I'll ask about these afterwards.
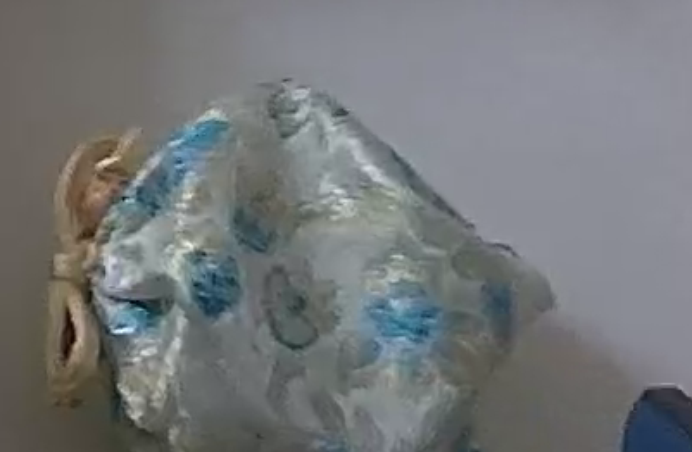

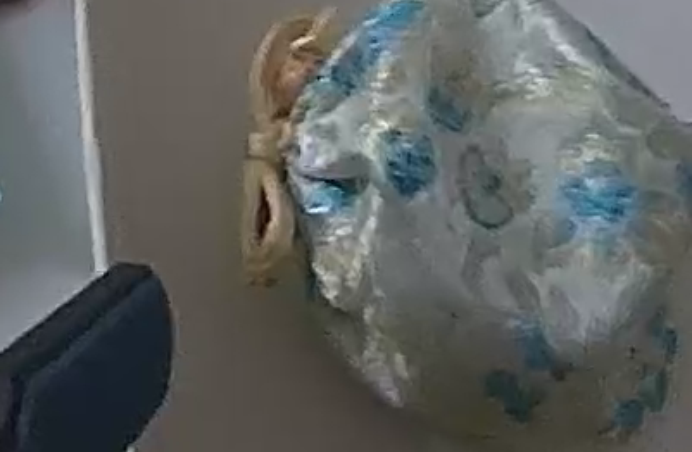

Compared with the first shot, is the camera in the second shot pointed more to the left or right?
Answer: left
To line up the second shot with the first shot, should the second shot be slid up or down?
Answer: down
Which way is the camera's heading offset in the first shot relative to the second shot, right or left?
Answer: right
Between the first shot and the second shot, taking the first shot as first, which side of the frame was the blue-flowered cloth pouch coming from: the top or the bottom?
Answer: the bottom
